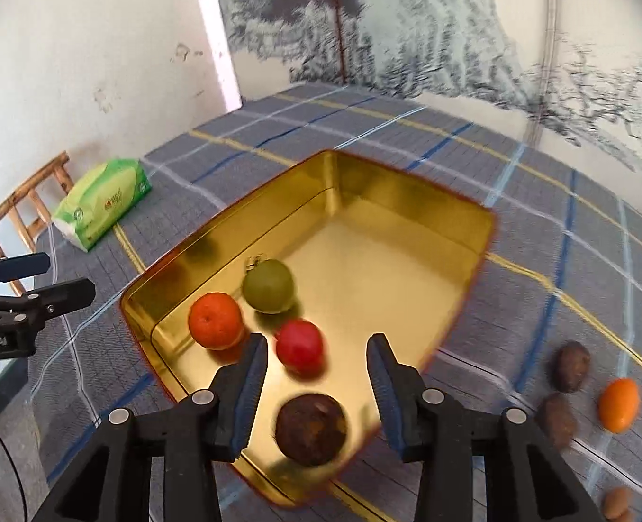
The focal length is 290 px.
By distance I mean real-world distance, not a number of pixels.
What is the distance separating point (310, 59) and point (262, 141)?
47.7 cm

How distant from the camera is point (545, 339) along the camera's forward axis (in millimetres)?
169

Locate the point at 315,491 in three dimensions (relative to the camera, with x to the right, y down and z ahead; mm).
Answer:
(-3, 129, 125)

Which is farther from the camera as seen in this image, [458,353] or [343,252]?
[343,252]

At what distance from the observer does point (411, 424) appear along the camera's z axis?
0.219 ft

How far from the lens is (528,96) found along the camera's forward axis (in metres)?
0.411

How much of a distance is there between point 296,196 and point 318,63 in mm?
633

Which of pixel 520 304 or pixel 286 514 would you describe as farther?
pixel 520 304

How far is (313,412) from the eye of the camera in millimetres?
135

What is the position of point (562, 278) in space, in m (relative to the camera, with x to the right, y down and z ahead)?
(0.225, 0.014, 0.203)

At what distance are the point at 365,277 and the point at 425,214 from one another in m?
0.083

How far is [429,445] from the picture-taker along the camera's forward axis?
60 millimetres

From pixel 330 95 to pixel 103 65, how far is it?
0.784 metres

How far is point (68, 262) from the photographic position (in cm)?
27.1

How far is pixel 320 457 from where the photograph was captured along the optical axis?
126 mm

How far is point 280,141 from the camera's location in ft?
1.341

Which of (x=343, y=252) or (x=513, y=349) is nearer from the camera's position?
(x=513, y=349)

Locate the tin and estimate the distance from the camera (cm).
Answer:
(413, 210), 25.4 cm
